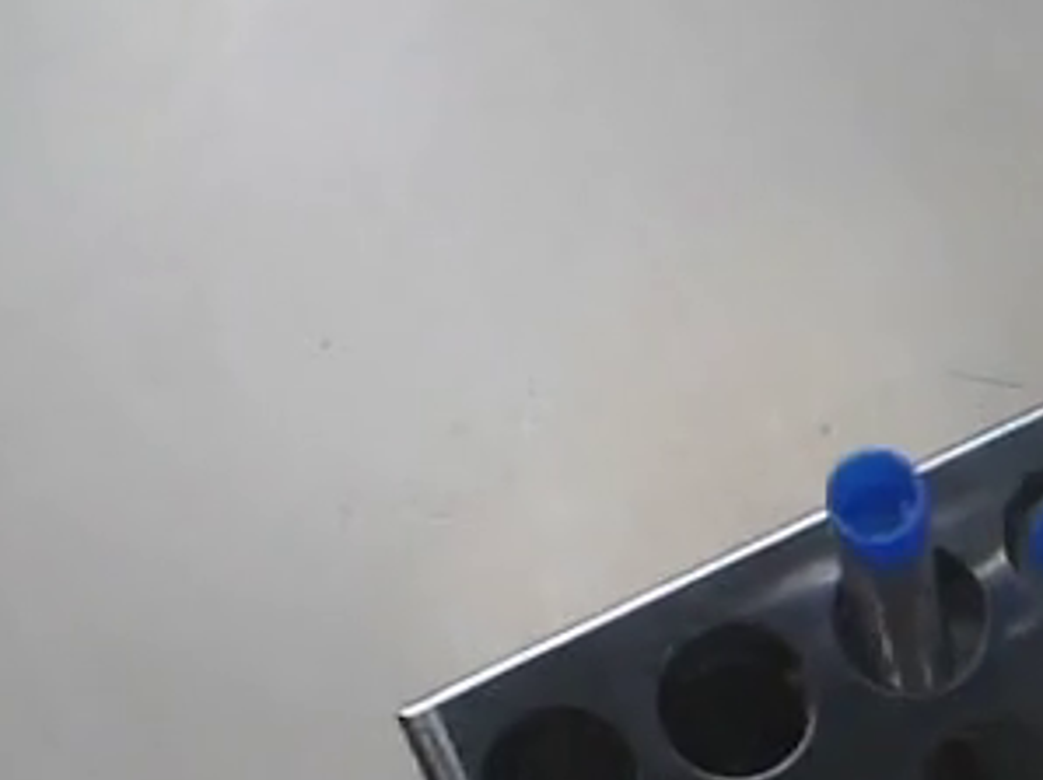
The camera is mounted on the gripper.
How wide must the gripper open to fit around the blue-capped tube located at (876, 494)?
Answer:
Around 0.4in, I'd say.
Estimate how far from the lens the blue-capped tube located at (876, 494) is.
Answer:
Roughly 7.6in.
